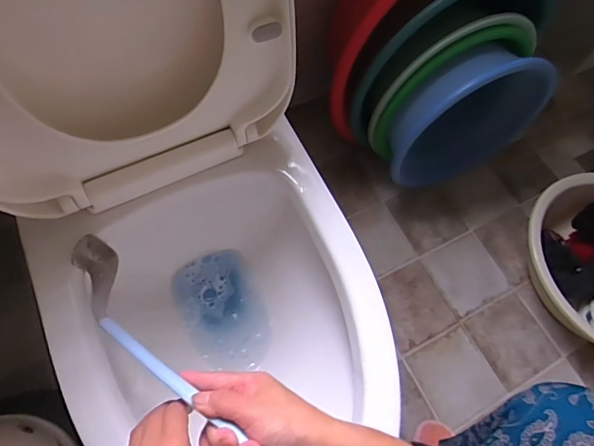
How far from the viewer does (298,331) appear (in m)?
0.654

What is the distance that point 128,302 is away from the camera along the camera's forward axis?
2.265 ft

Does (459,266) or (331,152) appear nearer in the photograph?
(459,266)

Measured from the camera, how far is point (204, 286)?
672 millimetres

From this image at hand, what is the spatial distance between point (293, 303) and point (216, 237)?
0.521 ft

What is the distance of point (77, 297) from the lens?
0.500m

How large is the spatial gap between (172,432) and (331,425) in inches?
5.28

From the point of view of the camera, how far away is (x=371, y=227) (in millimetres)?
1072

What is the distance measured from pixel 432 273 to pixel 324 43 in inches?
22.22

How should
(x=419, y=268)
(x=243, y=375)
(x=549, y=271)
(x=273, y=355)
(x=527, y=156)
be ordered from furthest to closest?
(x=527, y=156), (x=419, y=268), (x=549, y=271), (x=273, y=355), (x=243, y=375)

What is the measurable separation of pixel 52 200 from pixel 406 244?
2.419ft

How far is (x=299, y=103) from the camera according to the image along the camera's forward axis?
106.5cm

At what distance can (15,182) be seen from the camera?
0.438m

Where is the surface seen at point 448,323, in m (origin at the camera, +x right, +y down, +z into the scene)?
(0.310, 0.199, 0.917)

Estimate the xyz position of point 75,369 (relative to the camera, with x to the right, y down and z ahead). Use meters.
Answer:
(-0.234, 0.152, 0.471)

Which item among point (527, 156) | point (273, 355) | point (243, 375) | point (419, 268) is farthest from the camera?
point (527, 156)

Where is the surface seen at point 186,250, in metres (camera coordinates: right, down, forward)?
(-0.178, 0.042, 0.696)

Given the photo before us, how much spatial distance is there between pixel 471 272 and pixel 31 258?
83.0cm

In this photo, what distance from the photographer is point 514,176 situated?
42.01 inches

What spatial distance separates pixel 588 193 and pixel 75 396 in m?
0.977

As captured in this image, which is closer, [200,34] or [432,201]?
[200,34]

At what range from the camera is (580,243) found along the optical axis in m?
0.920

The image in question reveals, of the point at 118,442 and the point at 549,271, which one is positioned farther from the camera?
the point at 549,271
